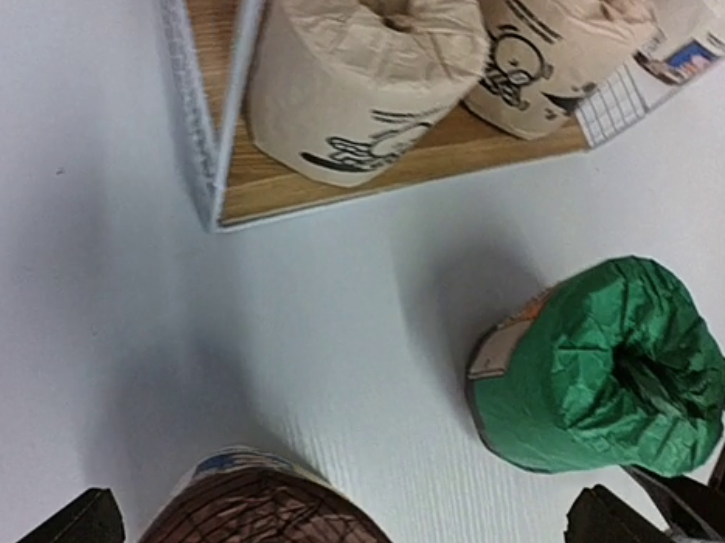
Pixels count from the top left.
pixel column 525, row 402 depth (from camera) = 0.24 metres.
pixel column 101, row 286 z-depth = 0.27 metres.
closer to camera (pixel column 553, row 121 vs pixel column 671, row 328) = Pixel column 671, row 328.
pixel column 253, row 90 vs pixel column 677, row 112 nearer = Pixel column 253, row 90.
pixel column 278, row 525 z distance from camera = 0.17 metres.
